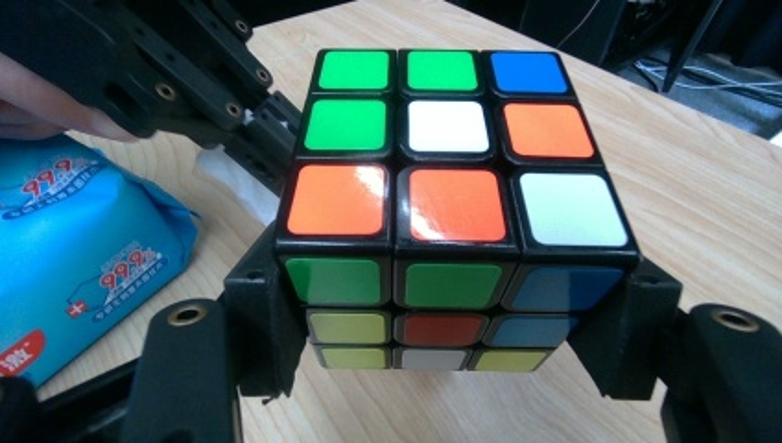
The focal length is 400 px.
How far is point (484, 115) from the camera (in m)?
0.070
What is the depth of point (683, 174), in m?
0.274
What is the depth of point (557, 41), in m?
1.434
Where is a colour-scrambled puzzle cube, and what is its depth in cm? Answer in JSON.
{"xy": [458, 244], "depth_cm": 5.4}
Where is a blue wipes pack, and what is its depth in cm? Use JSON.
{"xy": [98, 233], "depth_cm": 16.6}
